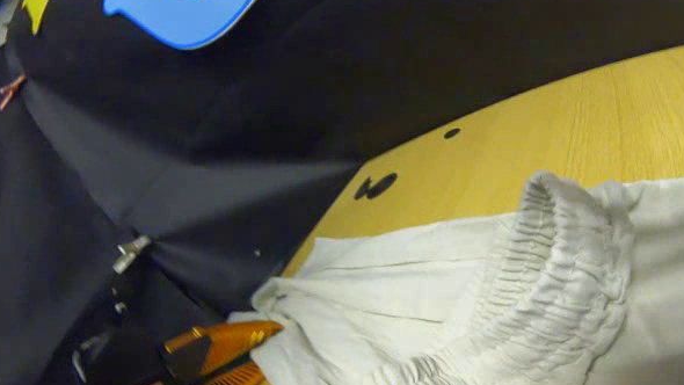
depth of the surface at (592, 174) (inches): 8.8
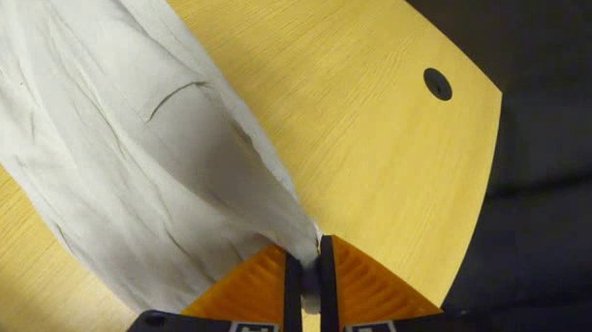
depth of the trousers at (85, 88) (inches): 6.7
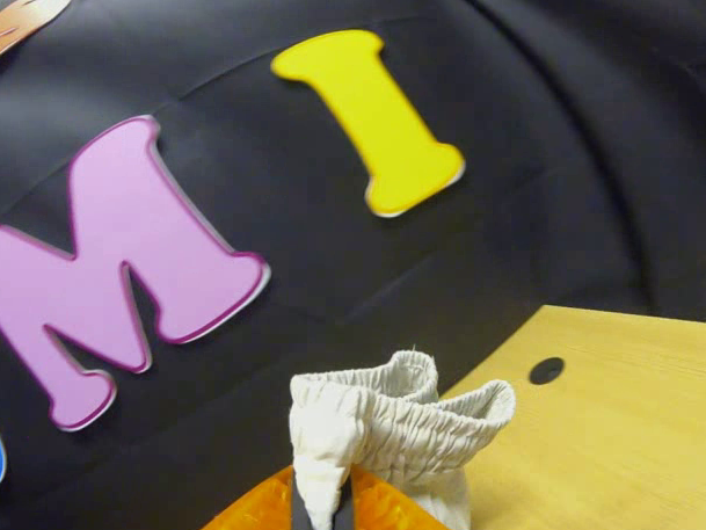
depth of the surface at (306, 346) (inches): 18.6
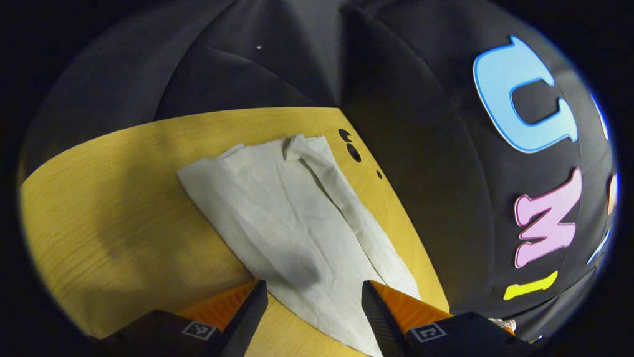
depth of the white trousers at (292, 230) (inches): 7.1
